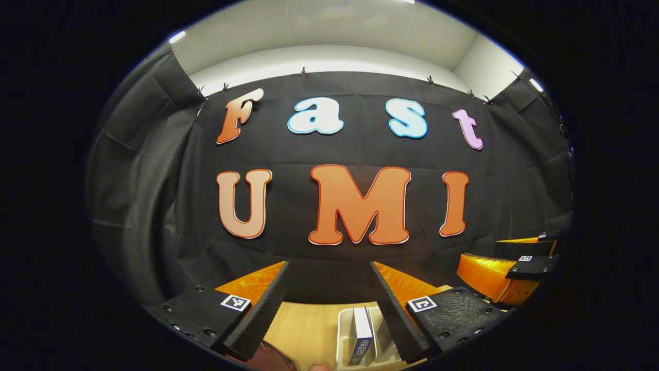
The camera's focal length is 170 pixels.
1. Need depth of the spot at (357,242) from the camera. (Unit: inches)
22.1 inches
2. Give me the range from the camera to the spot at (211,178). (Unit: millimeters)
678 millimeters
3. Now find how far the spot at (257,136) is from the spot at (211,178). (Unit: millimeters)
333 millimeters
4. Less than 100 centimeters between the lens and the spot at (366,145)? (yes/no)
yes
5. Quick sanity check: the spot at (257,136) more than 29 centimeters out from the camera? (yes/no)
yes
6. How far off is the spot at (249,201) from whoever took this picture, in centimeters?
62.2 centimeters
